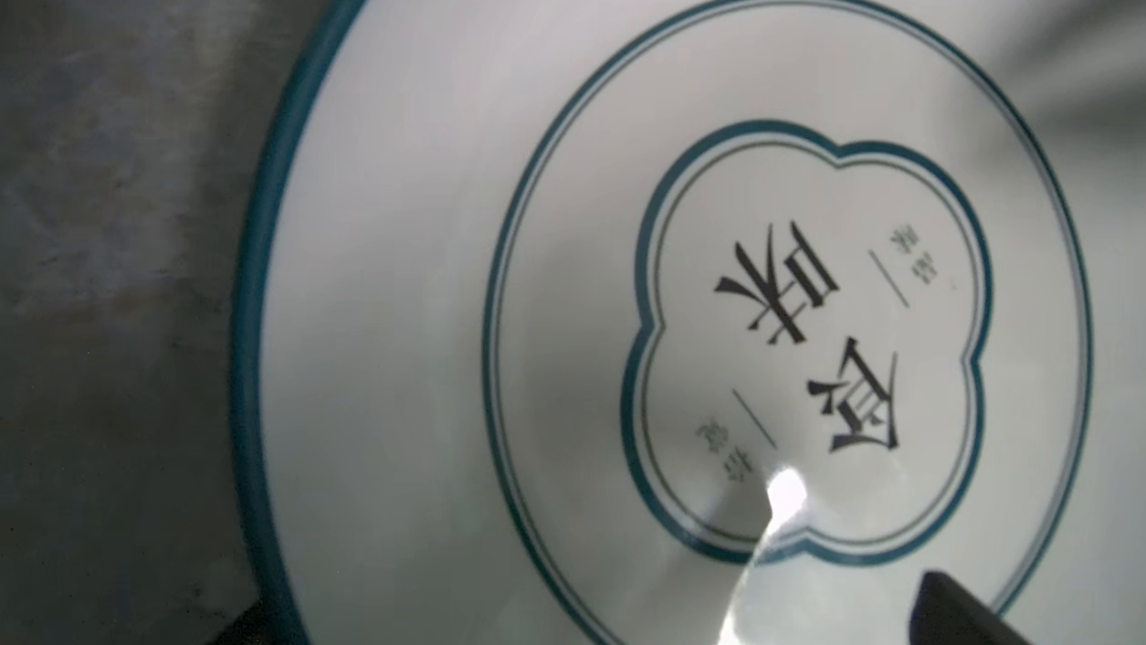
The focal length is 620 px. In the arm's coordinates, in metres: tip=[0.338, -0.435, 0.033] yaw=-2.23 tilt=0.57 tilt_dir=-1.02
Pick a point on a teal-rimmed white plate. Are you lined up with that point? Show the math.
Teal-rimmed white plate: pixel (603, 161)
Going straight down, the gripper lands at: (590, 562)
Offset right in the image ≈ 0.002 m
Offset up in the image ≈ 0.067 m
Image right, in the arm's axes = (cos(yaw), sin(yaw)) = (cos(-2.23), sin(-2.23)) = (-0.612, -0.790)
Image up, in the arm's axes = (-sin(yaw), cos(yaw)) = (0.790, -0.612)
Move = offset right × image right + offset up × image up = 0.002 × (-0.612, -0.790) + 0.067 × (0.790, -0.612) = (0.052, -0.043) m
Target = tip + move = (0.338, -0.435) + (0.052, -0.043) = (0.390, -0.478) m
Distance to move = √(0.052² + (-0.043)²) = 0.067 m
Lined up (within 0.02 m)? 0.067 ≥ 0.02, so no
